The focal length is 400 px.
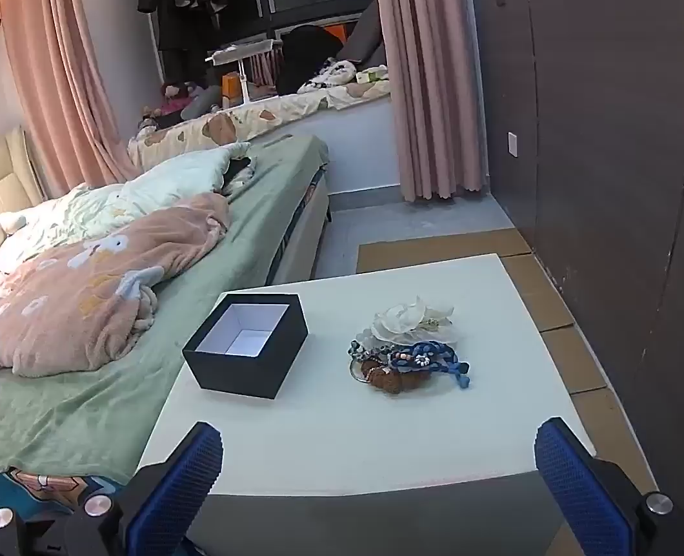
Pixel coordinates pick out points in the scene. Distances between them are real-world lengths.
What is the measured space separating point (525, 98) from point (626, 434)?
1.13m

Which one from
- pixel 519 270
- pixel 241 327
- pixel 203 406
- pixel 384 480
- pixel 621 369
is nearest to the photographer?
pixel 384 480

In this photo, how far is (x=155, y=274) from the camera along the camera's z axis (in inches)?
26.90

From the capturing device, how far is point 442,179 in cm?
185.8

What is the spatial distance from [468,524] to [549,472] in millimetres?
301

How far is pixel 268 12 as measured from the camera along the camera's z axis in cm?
241.8

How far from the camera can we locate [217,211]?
933mm

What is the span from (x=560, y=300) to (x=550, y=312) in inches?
3.14

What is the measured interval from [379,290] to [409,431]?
0.25 metres

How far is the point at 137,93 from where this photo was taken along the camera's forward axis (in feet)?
7.40

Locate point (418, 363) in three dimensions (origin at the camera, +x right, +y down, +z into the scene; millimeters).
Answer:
(74, 83, 374)

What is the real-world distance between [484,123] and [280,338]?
177.8 centimetres

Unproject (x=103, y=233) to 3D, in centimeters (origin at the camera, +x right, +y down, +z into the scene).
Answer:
(-74.5, -15.0, 107.4)

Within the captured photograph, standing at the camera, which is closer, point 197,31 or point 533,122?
point 533,122

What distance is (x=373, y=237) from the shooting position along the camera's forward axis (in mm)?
1777

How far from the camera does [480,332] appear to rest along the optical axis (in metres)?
0.43

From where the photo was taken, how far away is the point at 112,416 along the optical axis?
0.43 metres

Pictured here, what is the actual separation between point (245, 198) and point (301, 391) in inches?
32.27

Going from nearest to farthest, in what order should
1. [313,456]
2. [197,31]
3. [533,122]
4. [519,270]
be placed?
[313,456] < [533,122] < [519,270] < [197,31]

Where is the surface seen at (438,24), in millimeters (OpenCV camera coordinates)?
(403, -1155, 1495)

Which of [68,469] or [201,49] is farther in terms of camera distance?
[201,49]

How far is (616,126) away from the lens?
2.185 ft

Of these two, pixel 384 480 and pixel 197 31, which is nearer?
pixel 384 480
